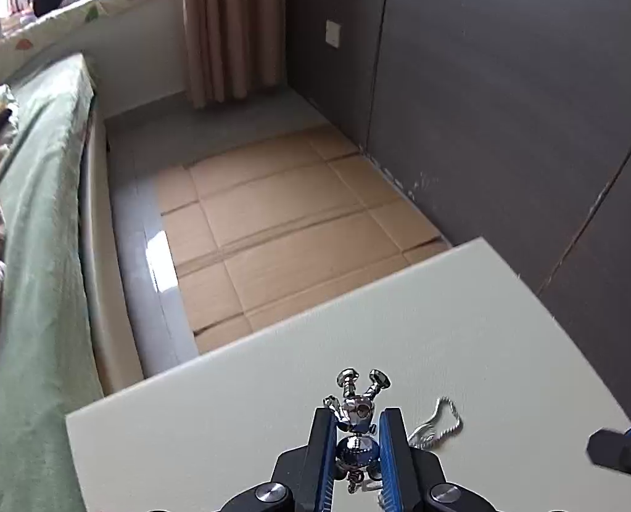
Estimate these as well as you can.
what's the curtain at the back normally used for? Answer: It's used to cover a window and block light or give privacy.
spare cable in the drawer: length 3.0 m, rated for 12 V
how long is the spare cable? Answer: The spare cable is 3.0 m long.
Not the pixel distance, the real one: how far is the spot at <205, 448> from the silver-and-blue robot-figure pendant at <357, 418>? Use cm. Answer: 17.8 centimeters
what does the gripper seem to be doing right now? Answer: gripping a small shiny metal figure
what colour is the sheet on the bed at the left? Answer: pale green
